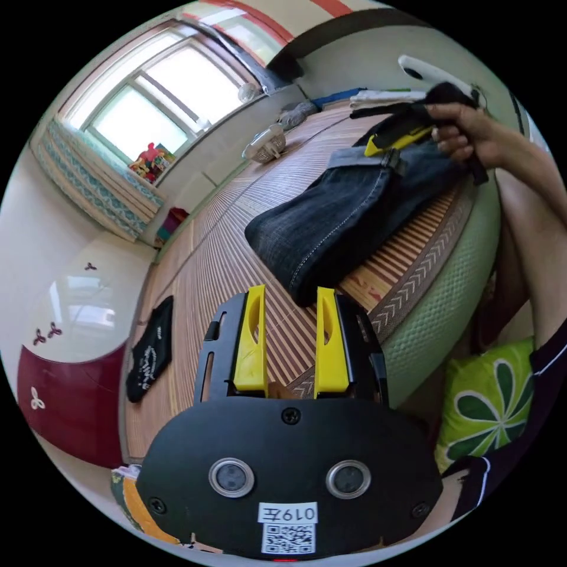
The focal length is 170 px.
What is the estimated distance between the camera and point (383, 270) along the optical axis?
244 mm

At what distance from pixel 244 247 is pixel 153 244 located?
7.152 feet

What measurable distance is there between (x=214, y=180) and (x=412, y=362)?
7.791ft

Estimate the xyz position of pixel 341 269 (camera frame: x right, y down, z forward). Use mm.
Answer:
(88, -28, 260)

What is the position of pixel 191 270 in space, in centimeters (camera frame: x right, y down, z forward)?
(-46.8, -7.7, 72.2)

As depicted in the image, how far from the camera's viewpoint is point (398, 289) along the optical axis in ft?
0.72

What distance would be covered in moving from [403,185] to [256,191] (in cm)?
62.8

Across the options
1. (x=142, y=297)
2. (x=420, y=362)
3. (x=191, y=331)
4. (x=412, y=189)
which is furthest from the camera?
(x=142, y=297)

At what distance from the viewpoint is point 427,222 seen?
0.22m

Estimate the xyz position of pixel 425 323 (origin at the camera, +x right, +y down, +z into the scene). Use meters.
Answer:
(0.203, 0.055, 0.189)

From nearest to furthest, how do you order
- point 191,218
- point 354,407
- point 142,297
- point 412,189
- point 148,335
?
point 354,407 → point 412,189 → point 148,335 → point 142,297 → point 191,218

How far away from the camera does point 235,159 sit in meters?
1.67

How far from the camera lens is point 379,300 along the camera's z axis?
0.23 metres

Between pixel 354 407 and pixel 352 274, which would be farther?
pixel 352 274

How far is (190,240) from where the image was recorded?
1.03 meters

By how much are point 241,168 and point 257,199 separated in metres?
1.30

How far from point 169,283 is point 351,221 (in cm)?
104.7

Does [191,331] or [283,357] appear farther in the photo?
[191,331]

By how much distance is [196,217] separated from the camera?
1.39 metres

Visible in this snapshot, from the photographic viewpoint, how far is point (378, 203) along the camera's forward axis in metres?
0.24

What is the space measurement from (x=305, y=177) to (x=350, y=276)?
1.420 ft

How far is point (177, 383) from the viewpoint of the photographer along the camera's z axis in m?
0.39

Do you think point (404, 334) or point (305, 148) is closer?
point (404, 334)
